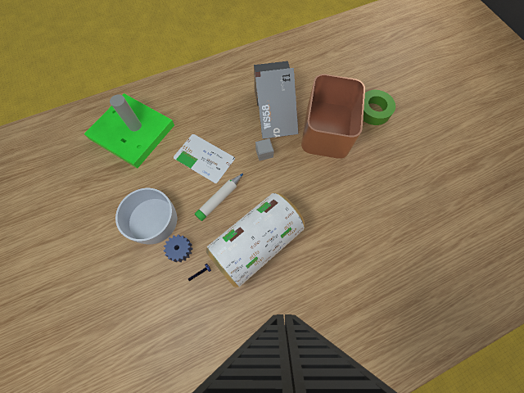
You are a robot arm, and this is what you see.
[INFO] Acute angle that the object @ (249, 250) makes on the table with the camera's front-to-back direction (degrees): 47
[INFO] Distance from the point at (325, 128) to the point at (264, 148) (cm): 11.6
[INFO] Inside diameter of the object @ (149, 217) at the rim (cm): 7.0
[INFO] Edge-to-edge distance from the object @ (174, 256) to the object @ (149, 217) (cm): 0.6
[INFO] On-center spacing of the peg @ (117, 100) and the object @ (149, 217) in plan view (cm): 16.1
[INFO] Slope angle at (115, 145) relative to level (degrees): 0
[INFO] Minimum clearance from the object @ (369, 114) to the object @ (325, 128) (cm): 0.9
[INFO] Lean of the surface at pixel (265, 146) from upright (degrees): 89
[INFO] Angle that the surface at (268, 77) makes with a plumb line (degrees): 50
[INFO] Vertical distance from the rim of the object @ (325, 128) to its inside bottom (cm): 6.1
